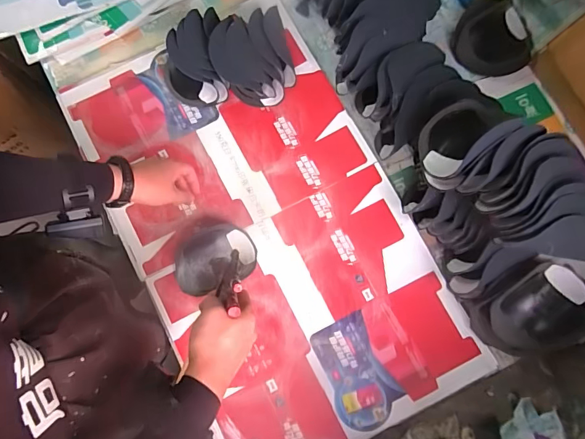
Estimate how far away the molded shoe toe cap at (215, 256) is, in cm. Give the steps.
Opposite edges: (174, 260), (257, 259)
Actual size ≈ 14.3 cm
Size in pixels = √((257 - 174)² + (260 - 259)²) = 83 px
Focal length ≈ 400 px
Distance = focal length × actual size / size in pixels = 400 × 14.3 / 83 = 68.9 cm
